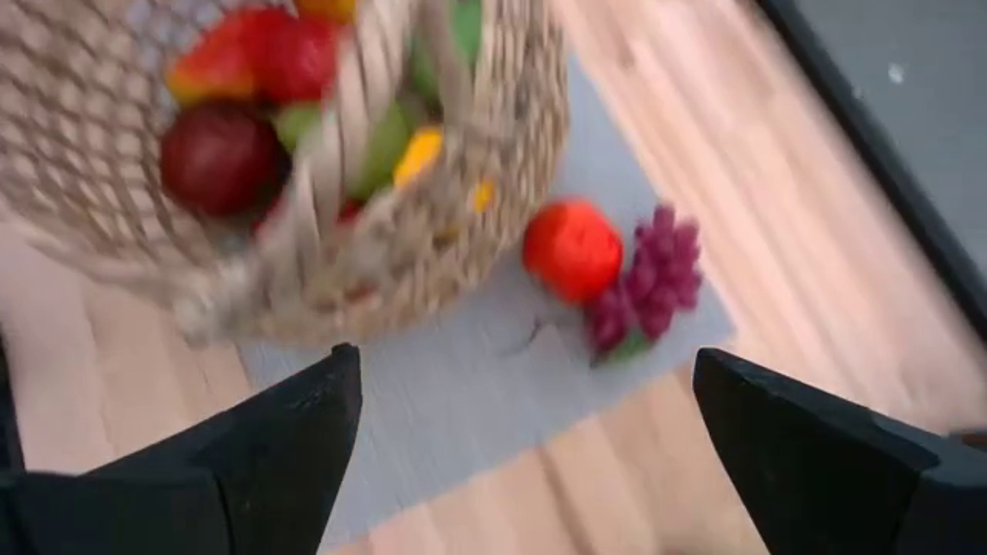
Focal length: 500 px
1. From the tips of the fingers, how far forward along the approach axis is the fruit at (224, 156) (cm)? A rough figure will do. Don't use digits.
twenty-four centimetres
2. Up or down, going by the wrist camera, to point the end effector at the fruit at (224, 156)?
up
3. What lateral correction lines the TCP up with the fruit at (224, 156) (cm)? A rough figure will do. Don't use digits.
nineteen centimetres to the left
